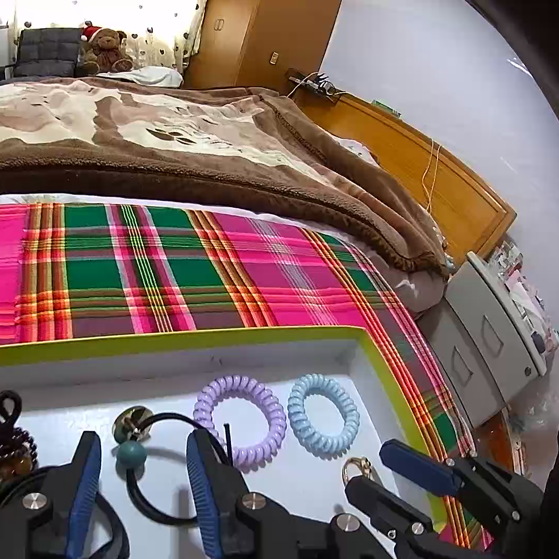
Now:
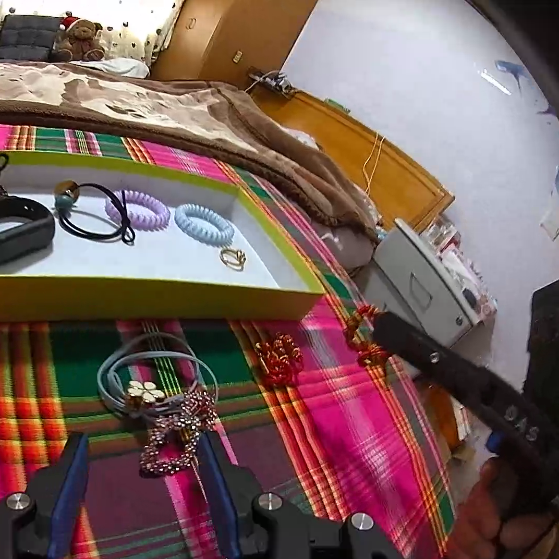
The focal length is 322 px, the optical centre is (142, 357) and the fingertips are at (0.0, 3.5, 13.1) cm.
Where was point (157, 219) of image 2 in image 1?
[270, 443]
